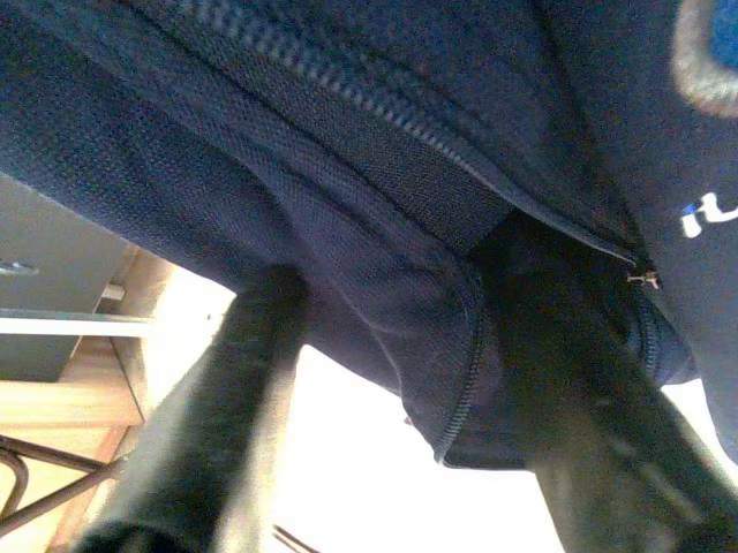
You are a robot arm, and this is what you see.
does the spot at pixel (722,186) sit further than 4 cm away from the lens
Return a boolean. True
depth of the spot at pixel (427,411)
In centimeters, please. 10.5 cm.
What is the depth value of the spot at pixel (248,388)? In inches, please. It's about 2.5 in away.
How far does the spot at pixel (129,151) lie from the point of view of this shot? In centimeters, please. Estimated at 7.6 cm.
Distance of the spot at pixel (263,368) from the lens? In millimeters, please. It's roughly 70 mm from the lens.
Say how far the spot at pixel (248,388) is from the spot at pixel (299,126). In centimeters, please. Around 3.9 cm.
